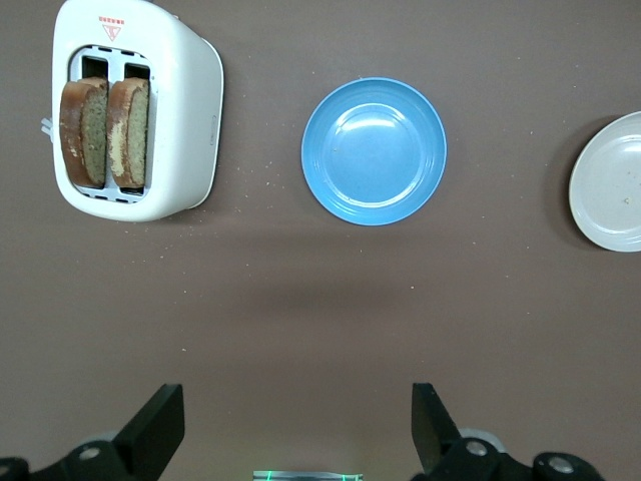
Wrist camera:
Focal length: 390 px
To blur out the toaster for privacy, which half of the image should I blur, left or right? left
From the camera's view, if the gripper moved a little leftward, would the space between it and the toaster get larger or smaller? smaller
